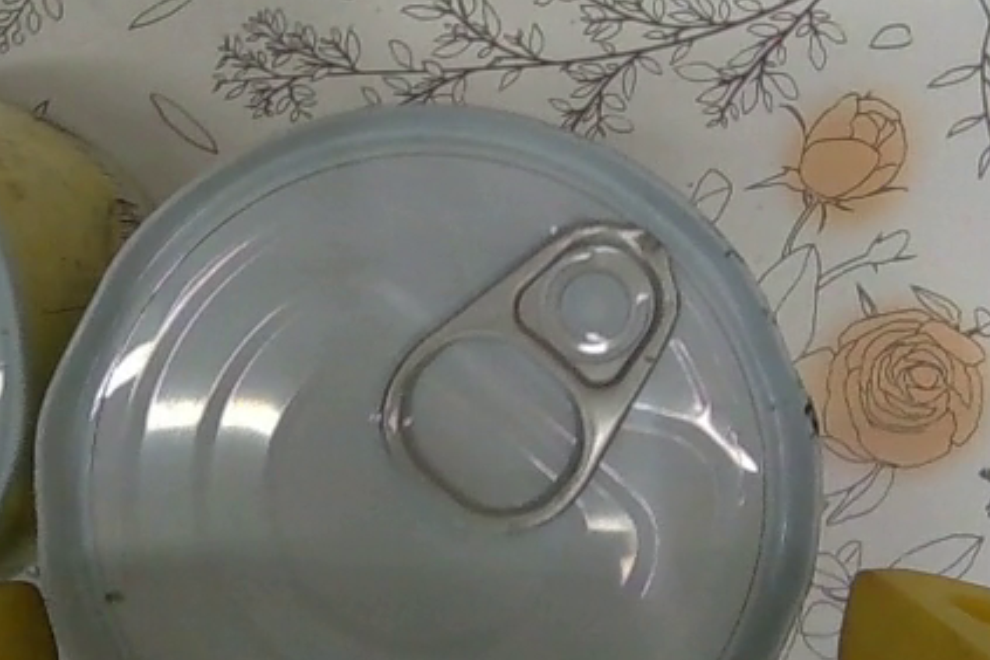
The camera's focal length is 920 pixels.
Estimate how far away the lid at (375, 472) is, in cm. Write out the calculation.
Physical size ≈ 7.6 cm
Endpoints: (38, 472), (815, 472)
Apparent size = 815 − 38 = 777 px
Depth = focal length × physical size ÷ apparent size = 920 × 7.6 ÷ 777 = 9.0 cm
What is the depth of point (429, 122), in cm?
9.0
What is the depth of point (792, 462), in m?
0.088
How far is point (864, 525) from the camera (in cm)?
14.9
